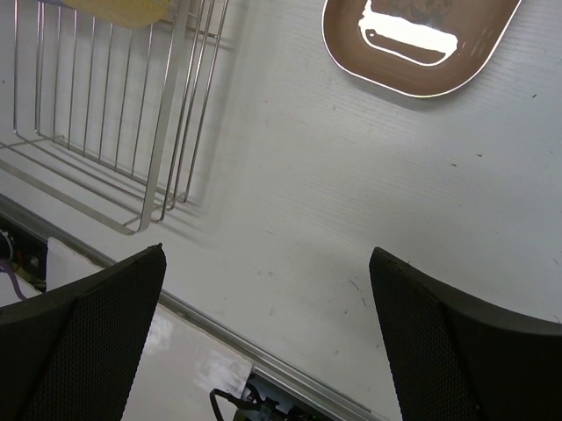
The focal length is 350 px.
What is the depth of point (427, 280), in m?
0.105
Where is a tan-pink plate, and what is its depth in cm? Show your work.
Pixel: (421, 45)
Endpoints: (327, 48), (494, 48)
Size in pixels = 494 - 327 = 167 px
True size ≈ 13.9 cm
Distance = focal length · true size / size in pixels = 350 · 13.9 / 167 = 29.1 cm
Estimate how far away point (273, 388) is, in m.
0.462
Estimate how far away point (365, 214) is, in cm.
36.0
